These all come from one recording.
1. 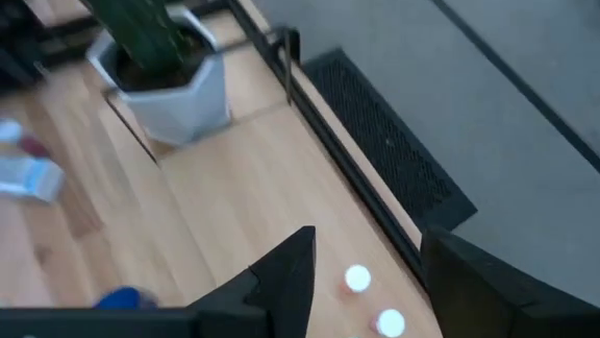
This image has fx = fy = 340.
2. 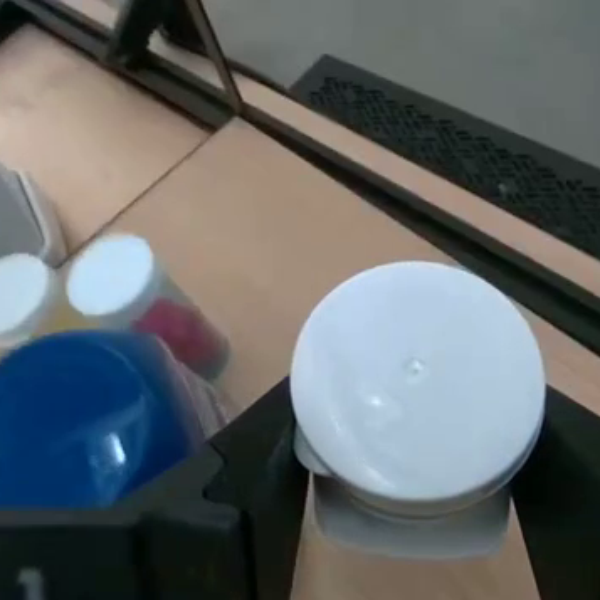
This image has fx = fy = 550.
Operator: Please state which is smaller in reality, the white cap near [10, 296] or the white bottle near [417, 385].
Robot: The white cap
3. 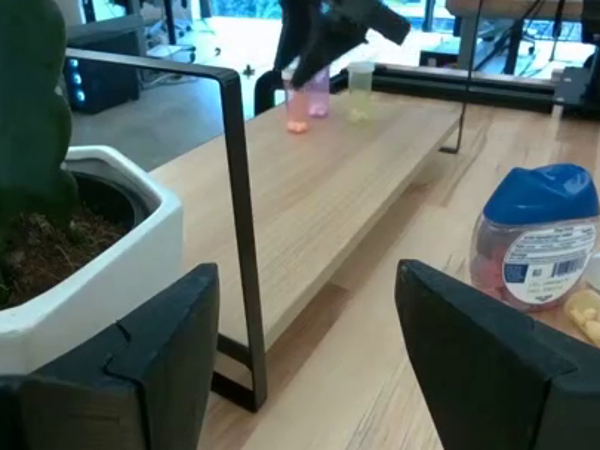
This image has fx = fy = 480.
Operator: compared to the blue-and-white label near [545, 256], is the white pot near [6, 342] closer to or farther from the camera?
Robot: Closer
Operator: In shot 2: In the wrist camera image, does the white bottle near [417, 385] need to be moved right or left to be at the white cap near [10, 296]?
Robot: Left
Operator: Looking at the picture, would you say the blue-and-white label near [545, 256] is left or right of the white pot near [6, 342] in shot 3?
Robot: Right
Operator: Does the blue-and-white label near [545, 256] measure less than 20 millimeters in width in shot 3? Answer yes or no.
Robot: No
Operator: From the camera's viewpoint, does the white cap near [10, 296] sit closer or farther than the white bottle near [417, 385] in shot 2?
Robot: Farther
